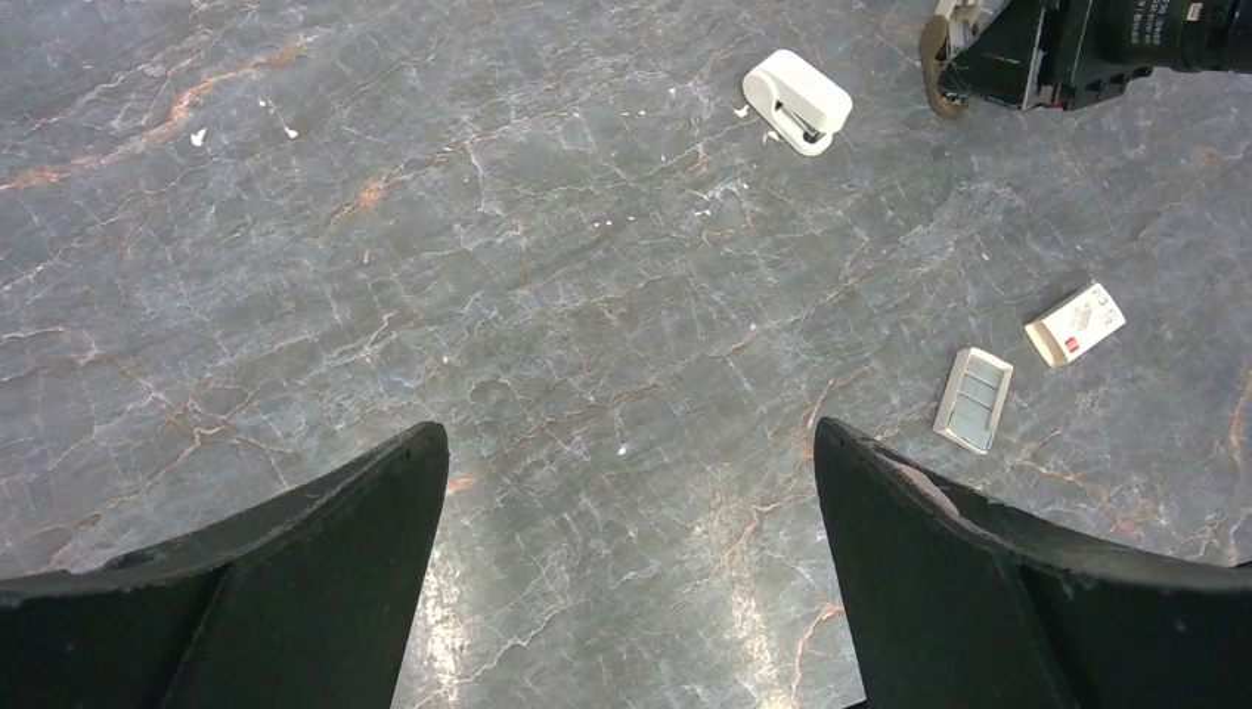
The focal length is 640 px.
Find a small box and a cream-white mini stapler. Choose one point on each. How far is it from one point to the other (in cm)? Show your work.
Small box: at (1084, 318), depth ~ 39.3 cm
Cream-white mini stapler: at (793, 95), depth ~ 37.6 cm
Offset in the image plane ~ 22.7 cm
Depth offset = 39.3 - 37.6 = 1.7 cm
Total distance = sqrt(offset in the image plane**2 + depth offset**2) = sqrt(22.7**2 + 1.7**2) = 22.8 cm
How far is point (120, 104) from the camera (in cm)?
34.3
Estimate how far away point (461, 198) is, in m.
0.362
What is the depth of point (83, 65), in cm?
34.4
